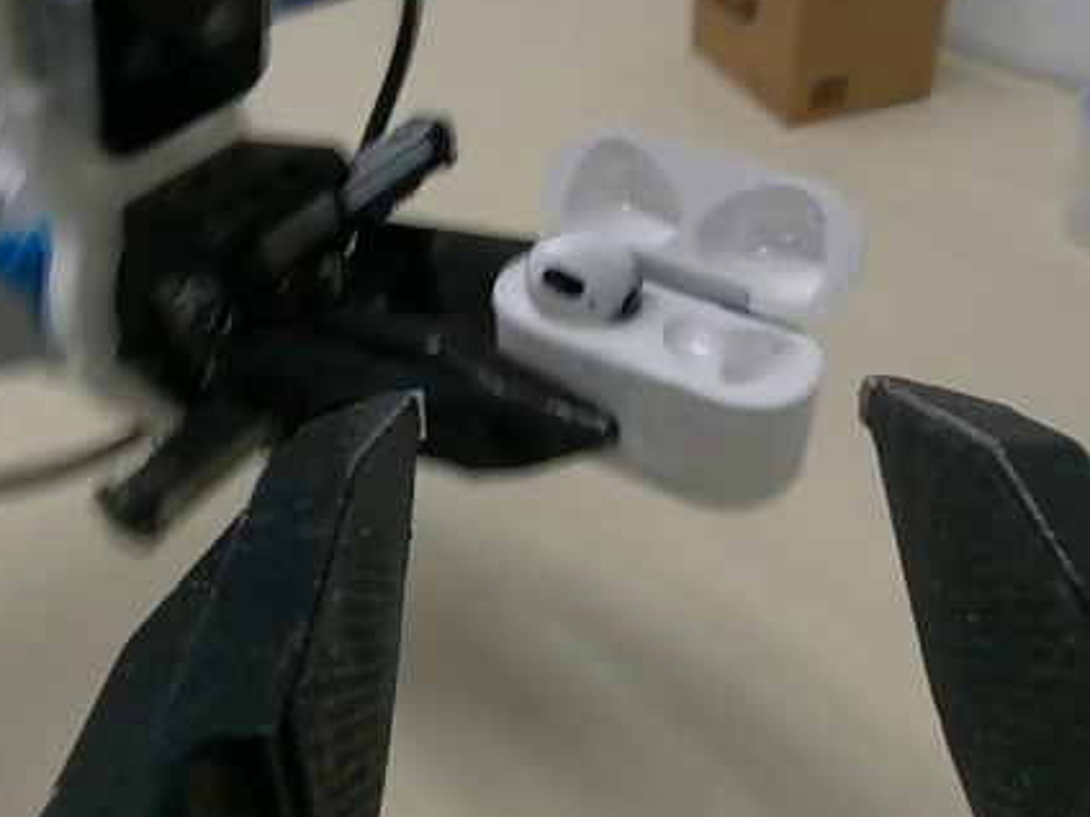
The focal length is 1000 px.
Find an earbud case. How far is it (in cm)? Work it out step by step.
Pixel: (710, 376)
Edge pixels: (620, 458), (721, 156)
Size in the image = sqrt((721 - 620)**2 + (458 - 156)**2) = 318 px
Real size ~ 5.5 cm
Distance = focal length * real size / size in the image = 1000 * 5.5 / 318 = 17.3 cm
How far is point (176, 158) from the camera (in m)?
0.21
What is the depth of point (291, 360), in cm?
19.6
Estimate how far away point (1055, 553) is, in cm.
6.8
